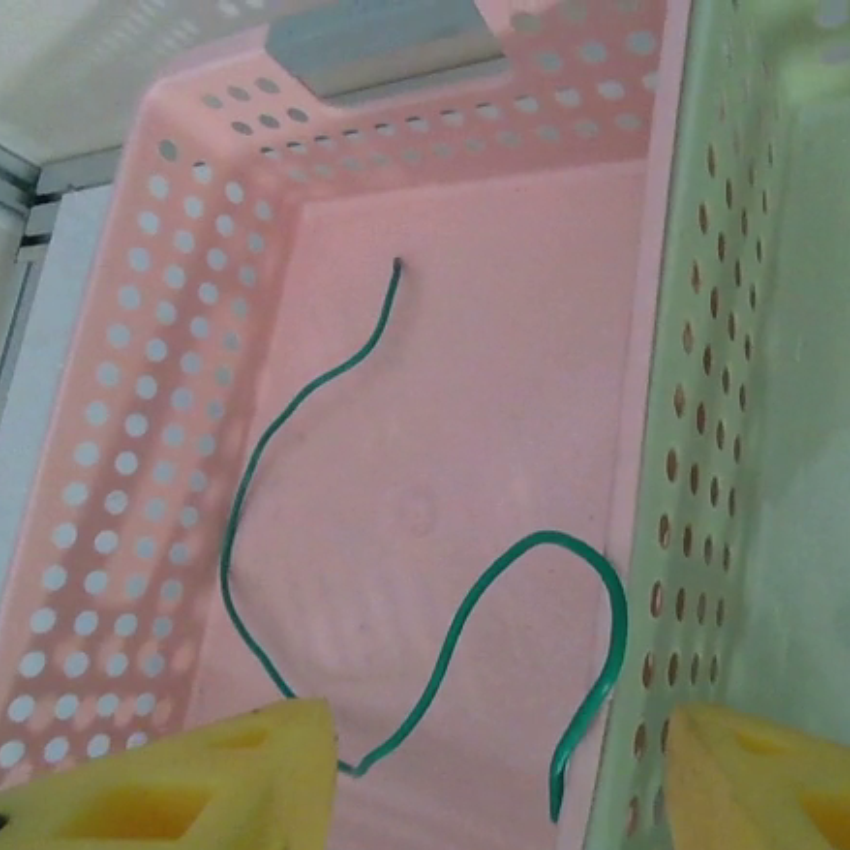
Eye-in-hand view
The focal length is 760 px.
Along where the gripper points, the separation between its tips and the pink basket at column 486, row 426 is 18 cm.
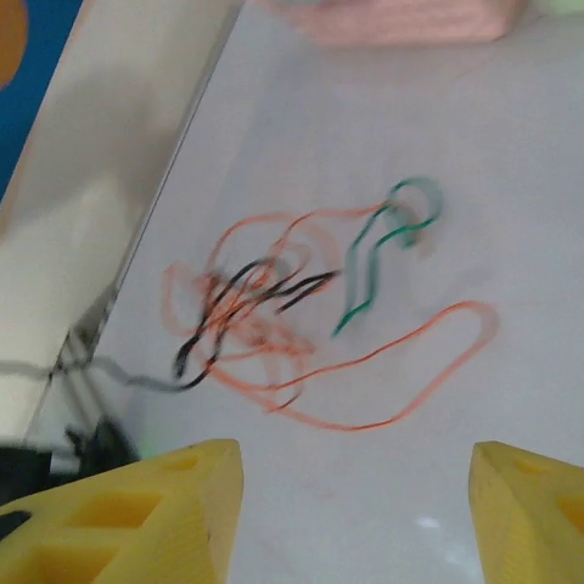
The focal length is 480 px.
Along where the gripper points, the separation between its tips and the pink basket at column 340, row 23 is 32 cm.
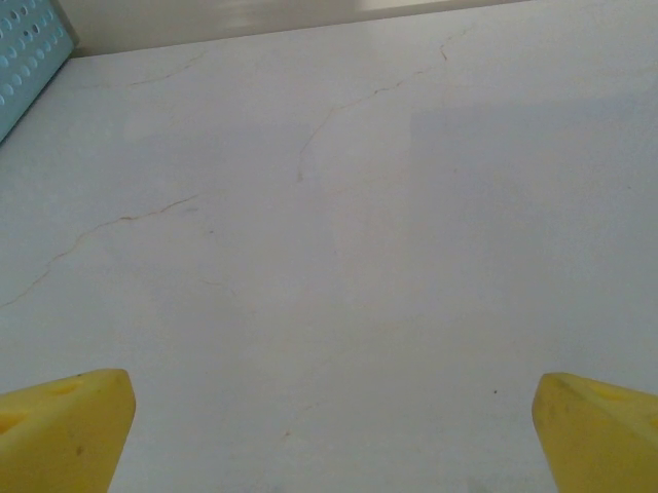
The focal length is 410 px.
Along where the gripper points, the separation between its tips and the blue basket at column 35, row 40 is 32 cm.
